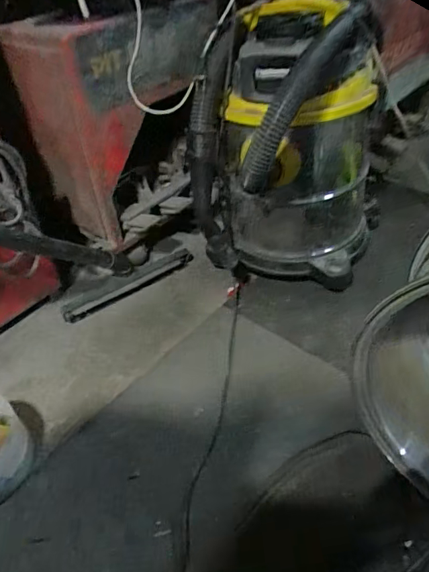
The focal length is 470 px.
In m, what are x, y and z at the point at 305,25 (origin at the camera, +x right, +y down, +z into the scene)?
(0.133, -0.384, 0.691)

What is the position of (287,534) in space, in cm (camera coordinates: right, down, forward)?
(9.4, 32.3, 60.2)

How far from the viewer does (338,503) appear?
62.5 cm

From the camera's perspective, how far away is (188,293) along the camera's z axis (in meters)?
0.984

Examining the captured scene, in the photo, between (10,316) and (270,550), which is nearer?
(270,550)

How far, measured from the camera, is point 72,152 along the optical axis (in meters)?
0.950

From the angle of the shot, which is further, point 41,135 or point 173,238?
point 173,238

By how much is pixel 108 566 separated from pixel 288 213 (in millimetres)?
618

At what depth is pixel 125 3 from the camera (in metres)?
0.739

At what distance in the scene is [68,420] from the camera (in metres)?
0.783

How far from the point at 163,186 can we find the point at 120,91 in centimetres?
32.6

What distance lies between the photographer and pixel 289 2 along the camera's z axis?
0.713 metres

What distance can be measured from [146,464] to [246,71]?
0.619 metres

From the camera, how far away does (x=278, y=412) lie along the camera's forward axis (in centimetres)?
74.3

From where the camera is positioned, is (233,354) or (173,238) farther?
(173,238)

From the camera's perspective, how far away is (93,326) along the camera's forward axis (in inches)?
37.59

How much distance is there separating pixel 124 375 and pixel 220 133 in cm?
46.8

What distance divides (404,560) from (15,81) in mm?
941

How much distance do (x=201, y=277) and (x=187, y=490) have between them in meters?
0.483

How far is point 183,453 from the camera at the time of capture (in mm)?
697

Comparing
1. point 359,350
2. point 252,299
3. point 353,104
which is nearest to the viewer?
point 359,350

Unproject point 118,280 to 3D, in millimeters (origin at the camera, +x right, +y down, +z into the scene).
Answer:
(-202, -11, 980)

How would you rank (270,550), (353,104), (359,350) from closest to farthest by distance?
(359,350), (270,550), (353,104)
